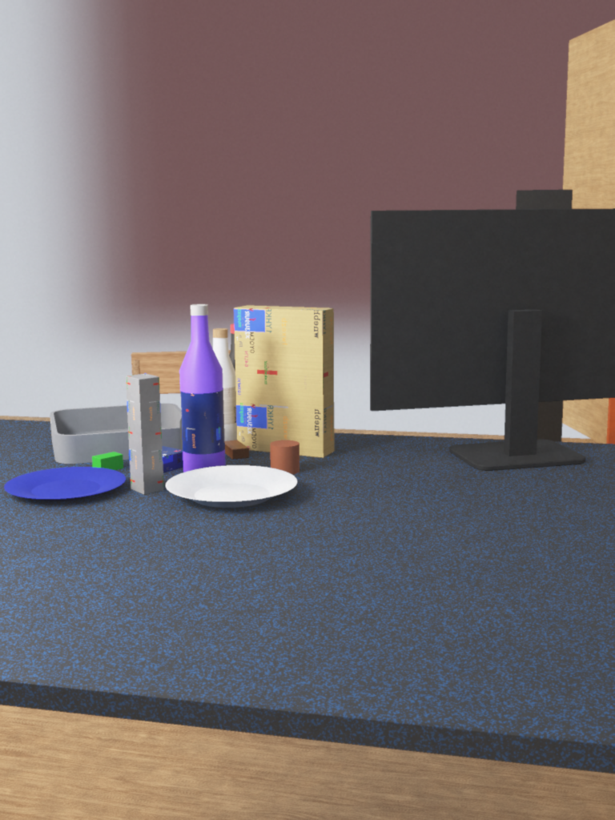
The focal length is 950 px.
Q1. Give the depth of the block seen at (x=236, y=449) relative to the camera. Tell me briefly.
A1. 1.81 meters.

Q2. I'd like to know the distance between the box seen at (x=145, y=433) and the plate seen at (x=231, y=485). Tell me briefly.
A2. Roughly 0.17 meters in a straight line.

Q3. How far is the spot at (x=211, y=425) from me, looking through this camera? Answer in a sentence.
A3. The spot at (x=211, y=425) sits about 1.69 meters away.

Q4. What's the distance to the spot at (x=331, y=449) from the camera position? Answer in a sentence.
A4. The camera is 1.86 meters from the spot at (x=331, y=449).

Q5. Which is closer: the spot at (x=242, y=414), the box seen at (x=145, y=433)? Tell me briefly.
A5. The box seen at (x=145, y=433), by the look of it.

Q6. Please estimate how far the spot at (x=211, y=425) lies from the block seen at (x=236, y=449). Tell me briefly.
A6. Around 0.14 meters, point to point.

Q7. Where along the depth axis is the spot at (x=382, y=373), counting from the camera? Tell me briefly.
A7. 1.72 meters or so.

Q8. Which of the spot at (x=26, y=492) and the spot at (x=311, y=749) is the camera farther from? Answer in a sentence.
A8. The more distant is the spot at (x=311, y=749).

